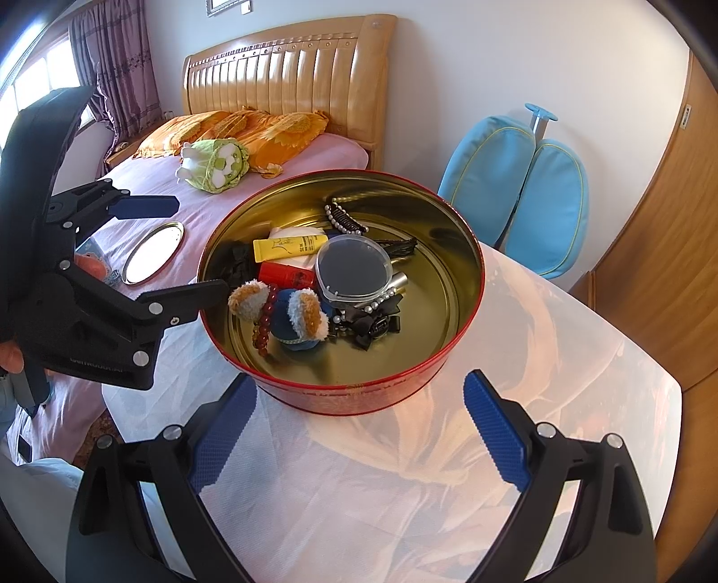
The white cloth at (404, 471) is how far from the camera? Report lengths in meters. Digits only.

0.200

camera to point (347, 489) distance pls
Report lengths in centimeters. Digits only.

19.1

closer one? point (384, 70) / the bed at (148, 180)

point (384, 70)

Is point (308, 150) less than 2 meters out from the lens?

Yes.

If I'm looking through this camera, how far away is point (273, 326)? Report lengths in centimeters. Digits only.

22.4

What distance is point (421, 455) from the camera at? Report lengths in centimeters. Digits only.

20.8

